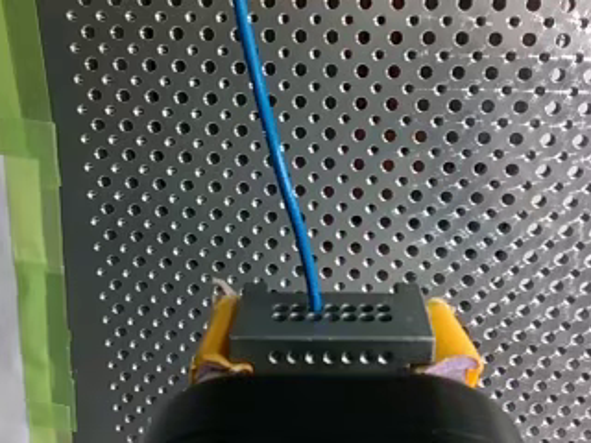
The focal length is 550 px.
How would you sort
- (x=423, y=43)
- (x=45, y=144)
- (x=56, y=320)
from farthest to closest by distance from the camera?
(x=56, y=320) → (x=45, y=144) → (x=423, y=43)

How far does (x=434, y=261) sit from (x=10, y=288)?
0.328m

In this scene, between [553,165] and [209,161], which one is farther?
[209,161]

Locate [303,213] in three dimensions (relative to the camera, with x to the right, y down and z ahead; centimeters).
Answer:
(0.6, -0.6, 39.1)

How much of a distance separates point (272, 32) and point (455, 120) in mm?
131

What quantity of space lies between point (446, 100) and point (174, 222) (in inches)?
8.18

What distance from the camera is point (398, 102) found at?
0.358 meters

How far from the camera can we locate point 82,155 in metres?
0.404

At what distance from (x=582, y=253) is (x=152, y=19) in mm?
324

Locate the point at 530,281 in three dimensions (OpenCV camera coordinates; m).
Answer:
(0.166, 0.042, 0.385)

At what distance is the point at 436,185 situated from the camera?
37.0cm

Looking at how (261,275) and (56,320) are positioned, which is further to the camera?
(56,320)

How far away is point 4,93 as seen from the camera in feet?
1.308

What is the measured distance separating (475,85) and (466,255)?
0.378 ft

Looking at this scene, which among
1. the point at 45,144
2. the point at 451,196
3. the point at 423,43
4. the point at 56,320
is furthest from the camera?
the point at 56,320

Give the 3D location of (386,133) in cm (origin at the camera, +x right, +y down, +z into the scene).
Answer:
(6.1, -5.8, 36.9)

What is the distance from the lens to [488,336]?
398 millimetres

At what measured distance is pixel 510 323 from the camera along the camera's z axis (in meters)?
0.392

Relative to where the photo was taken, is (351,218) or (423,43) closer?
(423,43)

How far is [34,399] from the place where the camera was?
476 mm

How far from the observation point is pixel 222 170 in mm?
391

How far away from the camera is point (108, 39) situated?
0.376m

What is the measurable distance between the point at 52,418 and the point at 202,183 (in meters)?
0.252
